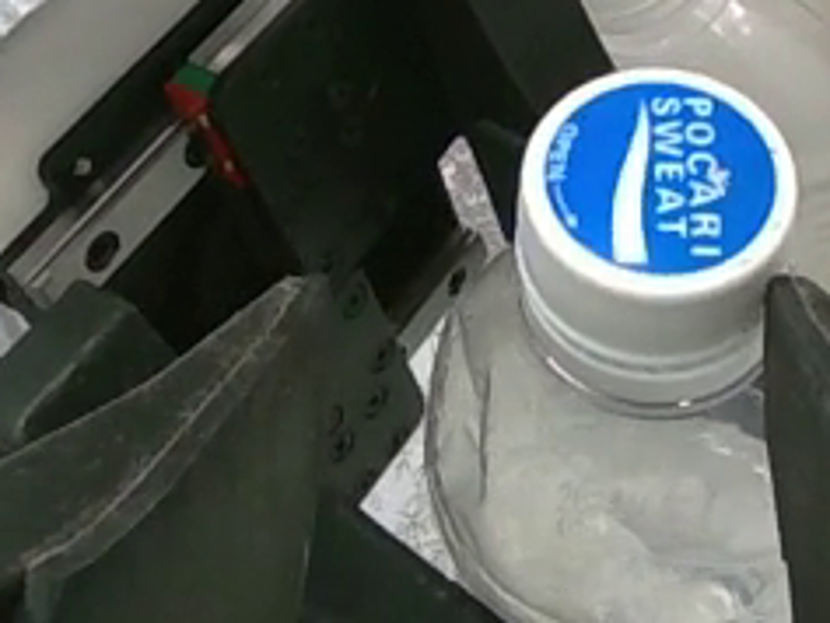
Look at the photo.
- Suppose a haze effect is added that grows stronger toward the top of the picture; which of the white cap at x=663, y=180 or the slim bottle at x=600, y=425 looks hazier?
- the white cap
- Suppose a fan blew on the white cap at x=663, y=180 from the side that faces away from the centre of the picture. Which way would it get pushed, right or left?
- left
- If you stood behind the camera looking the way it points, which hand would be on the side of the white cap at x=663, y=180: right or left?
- right
